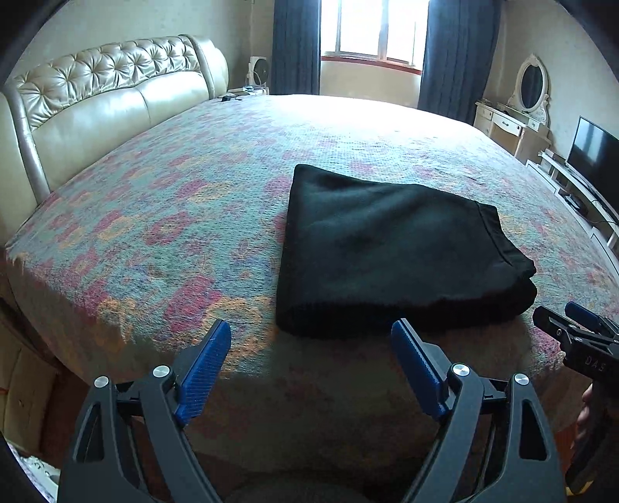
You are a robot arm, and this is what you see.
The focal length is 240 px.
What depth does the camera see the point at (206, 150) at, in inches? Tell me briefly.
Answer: Close to 20.4 in.
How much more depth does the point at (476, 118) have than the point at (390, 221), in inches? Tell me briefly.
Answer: Estimated 72.4 in.
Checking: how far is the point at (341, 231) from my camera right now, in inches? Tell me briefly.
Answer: Its depth is about 9.0 in.
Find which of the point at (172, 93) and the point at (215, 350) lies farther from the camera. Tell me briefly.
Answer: I'd go with the point at (172, 93).
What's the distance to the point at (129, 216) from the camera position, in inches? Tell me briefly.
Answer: 12.1 in or so.
